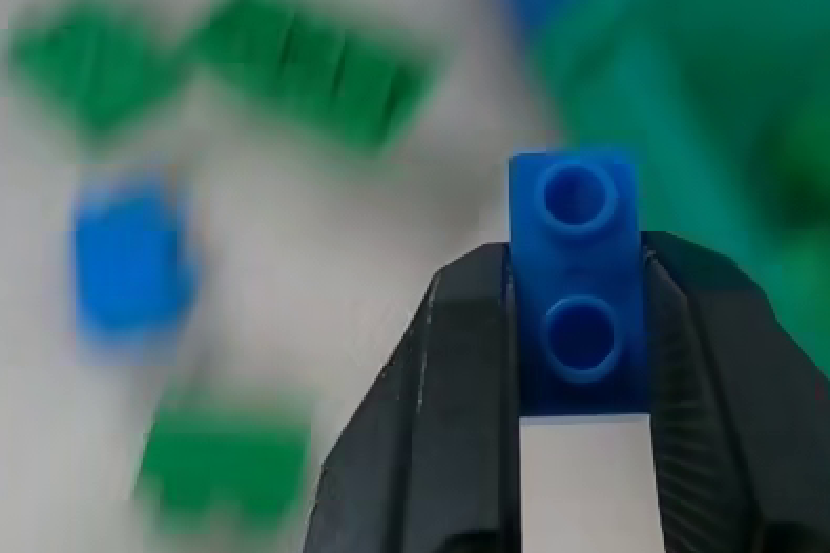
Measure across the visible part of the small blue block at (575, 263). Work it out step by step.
Physical span: about 3.0 cm
Endpoints: (569, 153), (585, 416)
Span in the image = sqrt((585 - 569)^2 + (416 - 153)^2) = 263 px
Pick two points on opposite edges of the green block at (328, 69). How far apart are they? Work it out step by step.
Physical span: about 6.3 cm
Endpoints: (213, 14), (414, 110)
Span in the image = sqrt((414 - 213)^2 + (110 - 14)^2) = 223 px
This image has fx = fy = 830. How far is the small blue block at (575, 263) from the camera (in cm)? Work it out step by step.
Distance = focal length * physical span / span in the image = 830 * 3.0 / 263 = 9.5 cm
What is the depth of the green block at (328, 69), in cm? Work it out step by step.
Distance = focal length * physical span / span in the image = 830 * 6.3 / 223 = 23.4 cm
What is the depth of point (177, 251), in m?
0.206
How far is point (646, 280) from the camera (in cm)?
9.1
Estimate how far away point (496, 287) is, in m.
0.084
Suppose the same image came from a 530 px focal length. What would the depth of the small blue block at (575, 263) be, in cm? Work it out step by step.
Distance = focal length * physical span / span in the image = 530 * 3.0 / 263 = 6.0 cm
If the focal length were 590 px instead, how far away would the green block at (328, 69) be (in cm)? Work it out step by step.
Distance = focal length * physical span / span in the image = 590 * 6.3 / 223 = 16.7 cm
